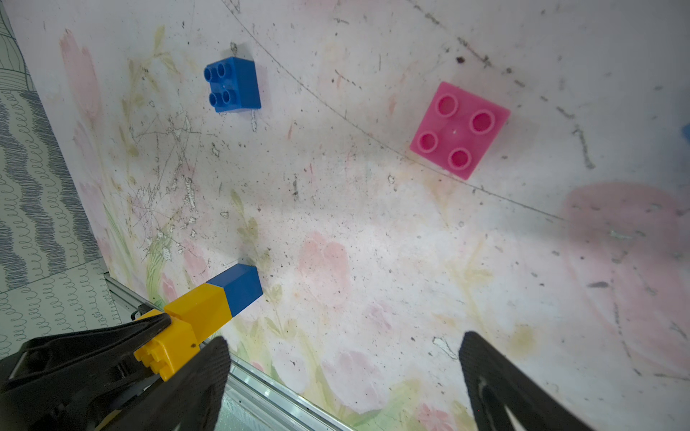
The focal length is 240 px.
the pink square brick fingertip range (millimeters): 104
